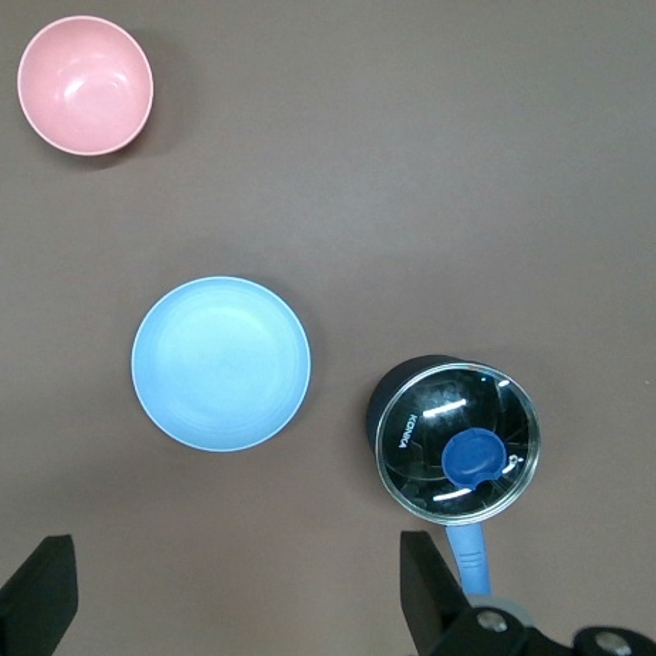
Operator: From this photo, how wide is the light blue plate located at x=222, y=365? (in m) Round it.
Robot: 0.20 m
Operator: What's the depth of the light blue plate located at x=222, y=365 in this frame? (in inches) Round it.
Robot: 25 in
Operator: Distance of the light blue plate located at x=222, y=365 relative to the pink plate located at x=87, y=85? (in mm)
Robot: 335 mm
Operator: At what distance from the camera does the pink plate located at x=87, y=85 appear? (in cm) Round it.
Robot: 58 cm
